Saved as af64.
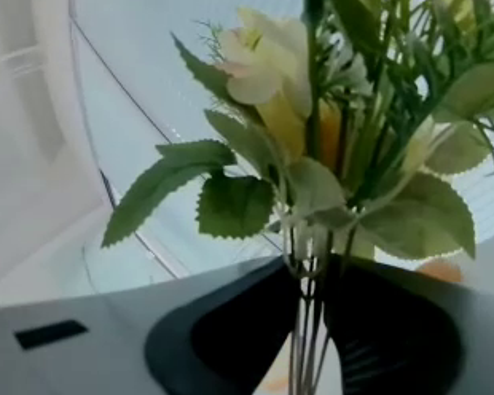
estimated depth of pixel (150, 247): 8.5 feet
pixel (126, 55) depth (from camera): 2.3 feet
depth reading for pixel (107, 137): 4.4 feet
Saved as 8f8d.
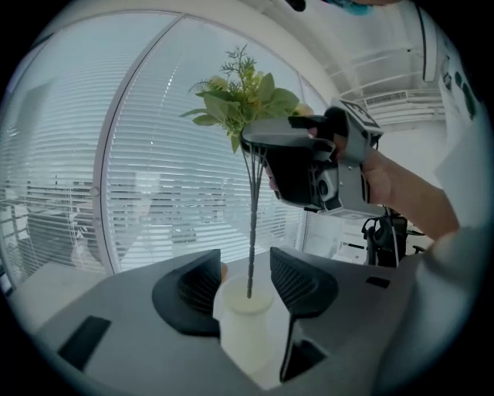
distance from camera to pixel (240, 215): 1.8 feet
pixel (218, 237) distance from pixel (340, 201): 1.6 feet
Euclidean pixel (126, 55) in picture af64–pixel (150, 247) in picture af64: 7.2 feet
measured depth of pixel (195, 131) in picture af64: 2.2 feet
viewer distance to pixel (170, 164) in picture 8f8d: 1.2 feet
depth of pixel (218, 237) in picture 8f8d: 1.6 feet
